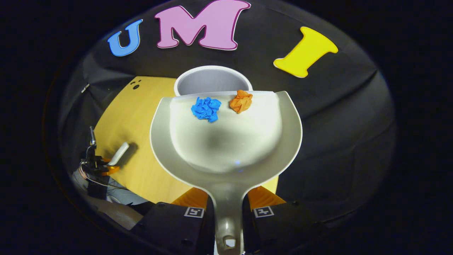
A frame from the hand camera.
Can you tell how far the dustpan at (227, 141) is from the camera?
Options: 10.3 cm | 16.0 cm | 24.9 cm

16.0 cm

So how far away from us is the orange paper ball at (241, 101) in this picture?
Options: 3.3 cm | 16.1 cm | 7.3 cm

16.1 cm

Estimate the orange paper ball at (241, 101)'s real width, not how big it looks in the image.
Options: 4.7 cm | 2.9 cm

2.9 cm

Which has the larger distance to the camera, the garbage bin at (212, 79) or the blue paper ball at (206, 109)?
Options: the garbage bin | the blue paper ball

the garbage bin

